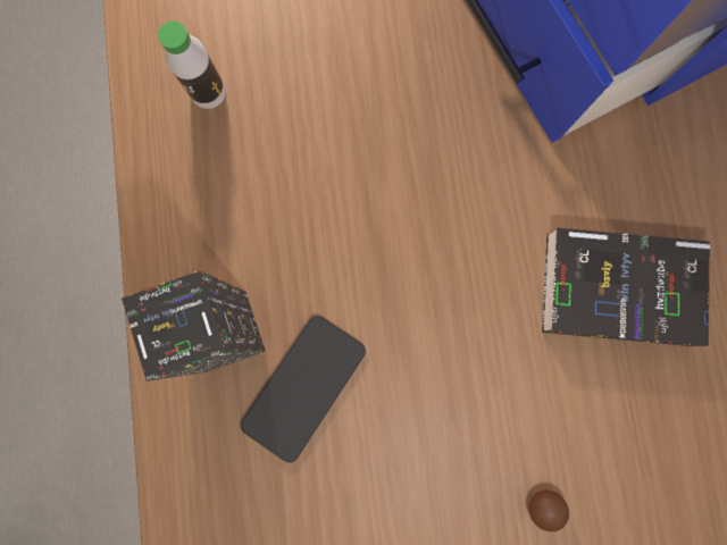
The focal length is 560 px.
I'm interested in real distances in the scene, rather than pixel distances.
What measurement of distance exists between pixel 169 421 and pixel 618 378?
0.529 metres

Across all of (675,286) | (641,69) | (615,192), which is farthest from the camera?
(615,192)

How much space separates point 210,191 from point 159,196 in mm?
63

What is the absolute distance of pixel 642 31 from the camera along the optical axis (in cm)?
45.9

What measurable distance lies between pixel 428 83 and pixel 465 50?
0.212ft

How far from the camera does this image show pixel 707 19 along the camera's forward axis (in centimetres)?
50.2

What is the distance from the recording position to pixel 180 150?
0.695 metres

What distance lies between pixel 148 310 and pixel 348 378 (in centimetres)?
25.4

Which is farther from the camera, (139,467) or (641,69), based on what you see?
(139,467)

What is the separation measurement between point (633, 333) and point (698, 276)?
10.1cm

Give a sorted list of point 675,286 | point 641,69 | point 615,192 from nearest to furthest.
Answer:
1. point 641,69
2. point 675,286
3. point 615,192

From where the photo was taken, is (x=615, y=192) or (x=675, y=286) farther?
(x=615, y=192)

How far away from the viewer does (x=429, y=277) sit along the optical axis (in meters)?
0.671

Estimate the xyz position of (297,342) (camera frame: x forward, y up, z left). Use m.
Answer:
(0.654, -0.082, 0.078)

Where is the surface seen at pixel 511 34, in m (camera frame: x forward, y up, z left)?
(0.642, 0.275, -0.171)

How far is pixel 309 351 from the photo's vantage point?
2.140 ft

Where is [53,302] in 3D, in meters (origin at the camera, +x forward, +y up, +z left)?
(1.594, -0.086, 0.887)

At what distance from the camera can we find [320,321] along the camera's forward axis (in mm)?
657

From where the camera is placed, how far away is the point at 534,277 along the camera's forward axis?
2.198ft

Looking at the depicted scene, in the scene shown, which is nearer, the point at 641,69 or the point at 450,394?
the point at 641,69

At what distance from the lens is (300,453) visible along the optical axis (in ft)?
2.094

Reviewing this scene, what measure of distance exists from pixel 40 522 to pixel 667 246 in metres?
1.668

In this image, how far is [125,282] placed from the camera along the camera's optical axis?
0.673 metres
